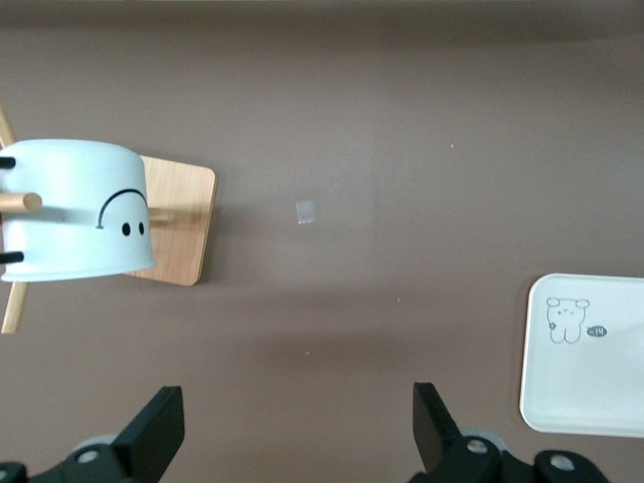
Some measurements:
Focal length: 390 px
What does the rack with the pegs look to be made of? Light-coloured wood
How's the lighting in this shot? It's fairly dim and soft, with a faint sheen on the tabletop.
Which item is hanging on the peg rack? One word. Cup
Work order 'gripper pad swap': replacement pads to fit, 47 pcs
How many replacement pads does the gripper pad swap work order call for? It calls for 47 pcs.
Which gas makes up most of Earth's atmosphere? Nitrogen
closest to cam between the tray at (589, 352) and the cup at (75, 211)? the cup
